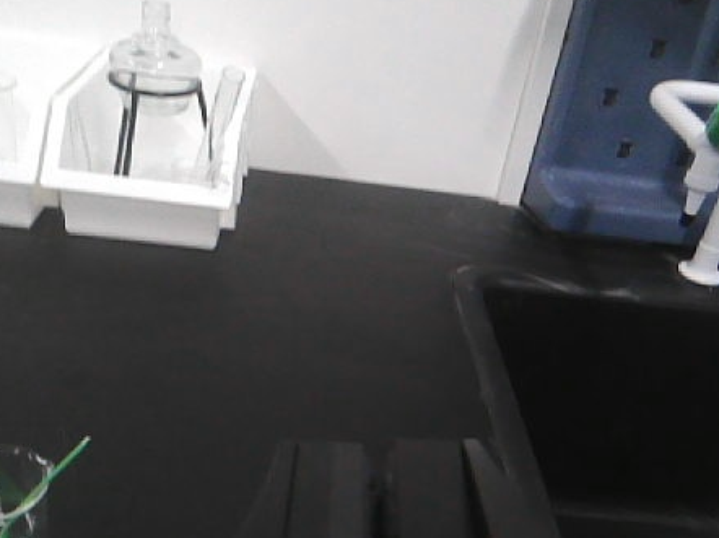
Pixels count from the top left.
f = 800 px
Prompt: Calculate the distance from pixel (435, 319) to pixel (495, 220). I need it in centimetres. Format: JSON
Response: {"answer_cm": 23.8}

Prompt: What's the camera's distance to pixel (412, 12) (centimetres)? Format: JSON
Response: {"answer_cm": 83.4}

Prompt: camera to pixel (342, 407) distance pls
I need it in centimetres. Format: JSON
Response: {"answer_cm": 55.5}

Prompt: Estimate the camera's range to pixel (435, 319). I need it in centimetres. Format: JSON
Response: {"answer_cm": 67.4}

